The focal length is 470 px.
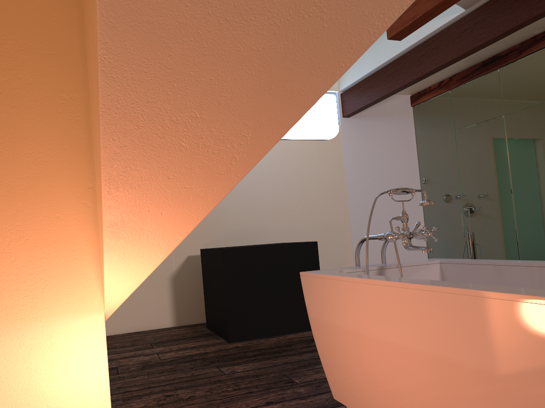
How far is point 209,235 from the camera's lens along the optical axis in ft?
16.2

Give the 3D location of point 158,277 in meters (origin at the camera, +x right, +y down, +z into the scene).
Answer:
(-1.14, 0.54, 4.72)

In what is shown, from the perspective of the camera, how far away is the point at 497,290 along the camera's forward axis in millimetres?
1183

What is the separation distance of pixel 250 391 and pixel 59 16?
2006mm

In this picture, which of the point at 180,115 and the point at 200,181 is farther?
the point at 200,181

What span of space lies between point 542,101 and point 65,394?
4513 millimetres

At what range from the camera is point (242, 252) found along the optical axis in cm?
389

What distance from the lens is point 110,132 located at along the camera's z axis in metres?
0.96

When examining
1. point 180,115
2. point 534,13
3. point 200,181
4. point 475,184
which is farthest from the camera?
point 475,184

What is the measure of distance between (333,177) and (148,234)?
436cm

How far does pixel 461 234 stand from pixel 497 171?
85 cm

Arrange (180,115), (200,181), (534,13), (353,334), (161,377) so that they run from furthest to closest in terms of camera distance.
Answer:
(534,13) → (161,377) → (353,334) → (200,181) → (180,115)

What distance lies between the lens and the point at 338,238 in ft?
18.0

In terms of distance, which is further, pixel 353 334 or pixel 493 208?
pixel 493 208

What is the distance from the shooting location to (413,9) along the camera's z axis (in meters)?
2.79

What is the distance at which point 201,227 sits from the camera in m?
4.91

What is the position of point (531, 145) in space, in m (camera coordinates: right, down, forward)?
(2.44, -0.73, 4.45)

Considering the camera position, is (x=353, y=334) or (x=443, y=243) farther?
(x=443, y=243)

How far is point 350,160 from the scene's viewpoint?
18.4ft

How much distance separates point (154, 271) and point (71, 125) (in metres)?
3.15

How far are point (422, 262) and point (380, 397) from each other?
0.83 m

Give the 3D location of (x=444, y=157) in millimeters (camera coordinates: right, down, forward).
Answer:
(2018, -767, 5527)

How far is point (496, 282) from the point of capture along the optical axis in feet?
6.73
